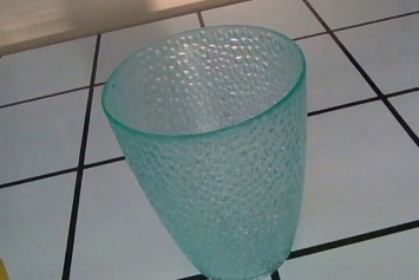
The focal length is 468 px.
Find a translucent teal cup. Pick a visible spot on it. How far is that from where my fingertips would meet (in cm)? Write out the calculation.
Where the fingertips would meet: at (235, 278), depth ~ 9.3 cm
Translucent teal cup: at (208, 143), depth ~ 14.8 cm
Forward = object depth - fingertip depth = 14.8 - 9.3 = 5.5 cm
Right of the fingertips ~ -0.7 cm
Down from the fingertips ~ -2.3 cm
Straight-line distance = sqrt(forward**2 + right**2 + down**2) = sqrt(5.5**2 + (-0.7)**2 + (-2.3)**2) = 6.0 cm
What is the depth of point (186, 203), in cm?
17.1
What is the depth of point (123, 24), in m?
0.496
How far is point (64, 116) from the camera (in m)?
0.350
